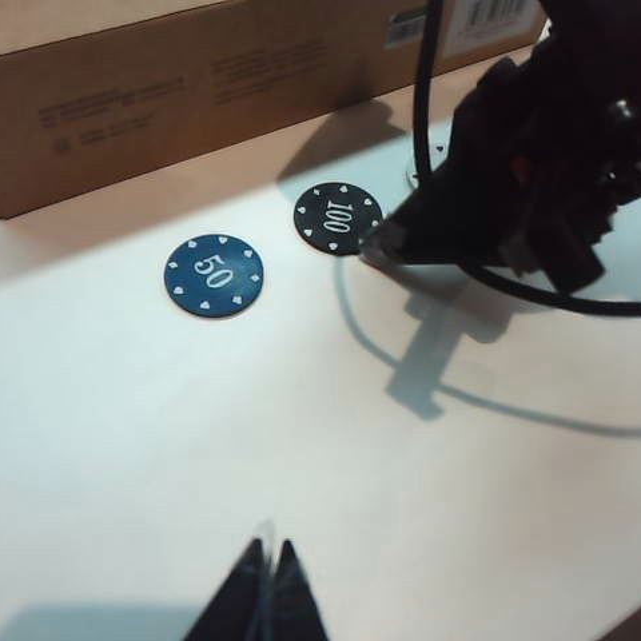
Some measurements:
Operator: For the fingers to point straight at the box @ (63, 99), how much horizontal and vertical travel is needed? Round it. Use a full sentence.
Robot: Along its own axes, the gripper should go toward the box @ (63, 99) by 9 cm left and 4 cm up.
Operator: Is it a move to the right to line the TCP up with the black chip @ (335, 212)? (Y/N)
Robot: Y
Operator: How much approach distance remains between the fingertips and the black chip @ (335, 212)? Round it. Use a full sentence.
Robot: For the fingertips to be even with the black chip @ (335, 212), the arm must advance 19 cm.
